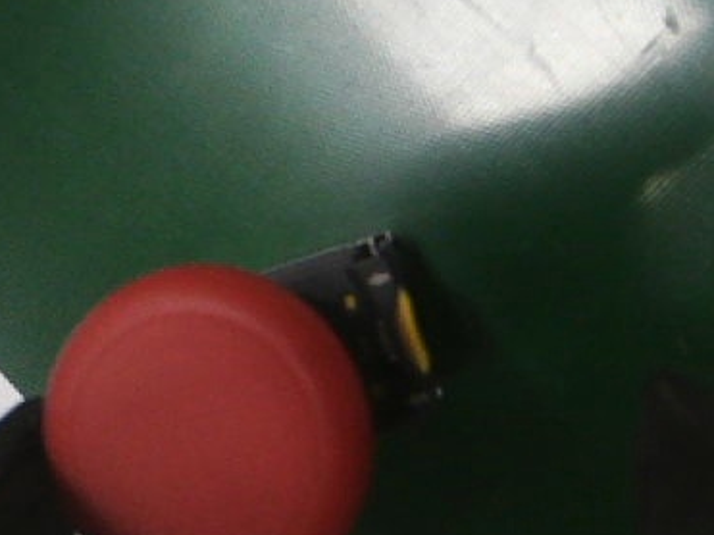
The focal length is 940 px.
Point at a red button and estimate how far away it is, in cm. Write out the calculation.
Location: (208, 437)
Endpoints: (68, 498), (355, 371)
Span in the image = sqrt((355 - 68)^2 + (498 - 371)^2) = 314 px
True span: about 3.3 cm
Depth = focal length * true span / span in the image = 940 * 3.3 / 314 = 9.9 cm
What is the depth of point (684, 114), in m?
0.154
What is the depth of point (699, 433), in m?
0.097
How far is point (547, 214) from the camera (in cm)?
15.9
